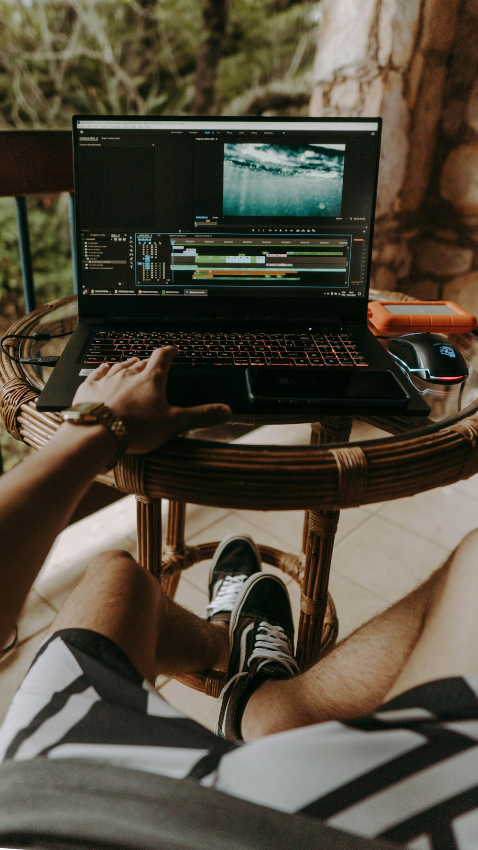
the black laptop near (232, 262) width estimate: 0.355 m
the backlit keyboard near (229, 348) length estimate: 0.294 m
